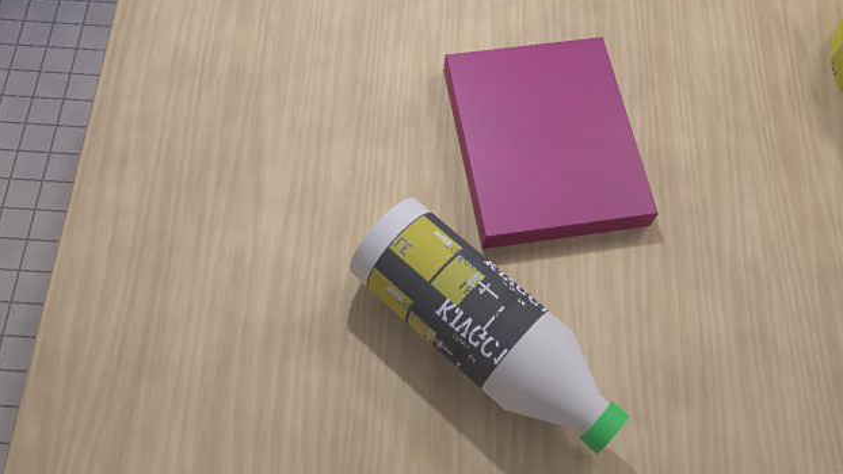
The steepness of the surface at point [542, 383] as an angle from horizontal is 38°.
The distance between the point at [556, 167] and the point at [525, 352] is 6.1 inches.
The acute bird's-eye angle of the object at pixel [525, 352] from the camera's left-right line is 42°.
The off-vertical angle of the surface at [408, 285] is 48°.
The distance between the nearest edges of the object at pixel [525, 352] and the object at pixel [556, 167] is 0.7 inches.
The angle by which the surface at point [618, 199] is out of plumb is 90°.
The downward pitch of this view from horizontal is 66°.
